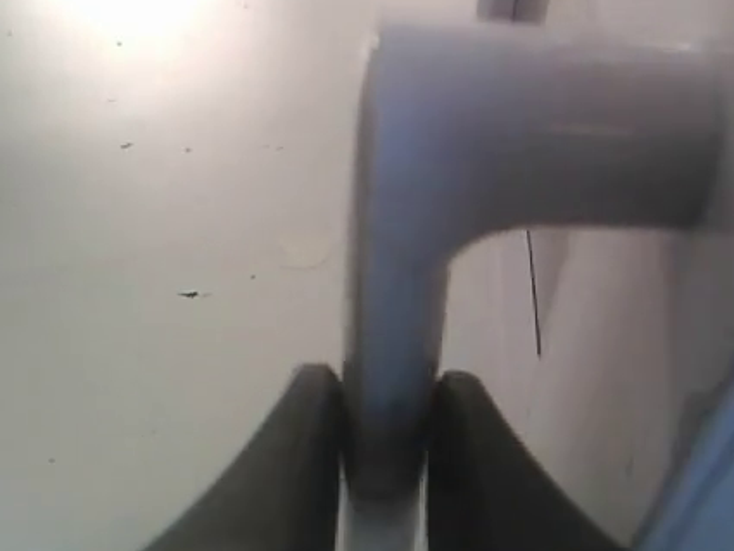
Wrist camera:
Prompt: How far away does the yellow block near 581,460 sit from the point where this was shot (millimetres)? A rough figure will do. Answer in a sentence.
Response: I can't answer that: there isn't a yellow block in the photo.

Prompt: Point to the handle bar, then give the depth in millimetres.
Response: 396,330, 106 millimeters

